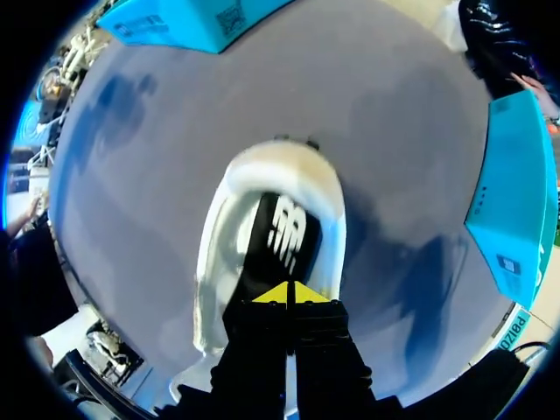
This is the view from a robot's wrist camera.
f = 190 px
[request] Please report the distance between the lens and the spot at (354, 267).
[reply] 18.8cm
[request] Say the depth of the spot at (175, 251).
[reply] 18.7cm
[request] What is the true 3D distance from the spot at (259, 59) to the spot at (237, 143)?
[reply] 11.3cm
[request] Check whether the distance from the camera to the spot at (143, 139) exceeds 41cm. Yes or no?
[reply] no
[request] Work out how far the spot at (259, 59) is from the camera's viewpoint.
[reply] 15.7cm
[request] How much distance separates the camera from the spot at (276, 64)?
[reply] 15.9cm
